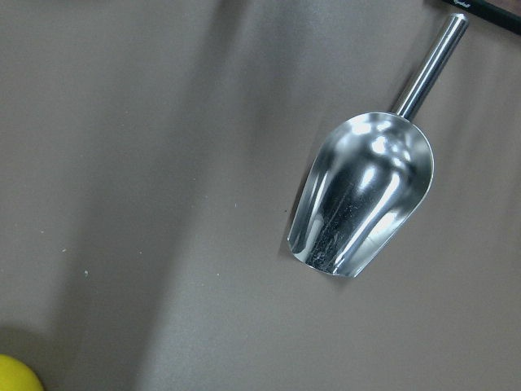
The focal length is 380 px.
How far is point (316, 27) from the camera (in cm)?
34.6
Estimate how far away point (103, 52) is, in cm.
33.0
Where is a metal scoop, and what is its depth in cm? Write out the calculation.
Pixel: (369, 178)
Opposite edges: (357, 116), (431, 180)
Size in pixels = √((431 − 357)² + (180 − 116)²) = 98 px
Actual size ≈ 8.2 cm
Distance from the camera = focal length × actual size ÷ size in pixels = 380 × 8.2 ÷ 98 = 31.8 cm
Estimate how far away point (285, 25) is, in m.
0.344
